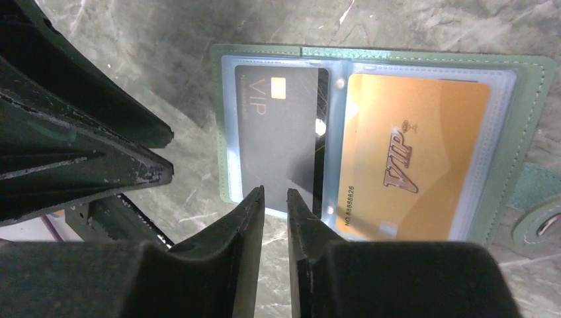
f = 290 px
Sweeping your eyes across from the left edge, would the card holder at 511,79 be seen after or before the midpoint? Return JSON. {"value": "after"}
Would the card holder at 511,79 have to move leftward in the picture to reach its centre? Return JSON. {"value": "yes"}
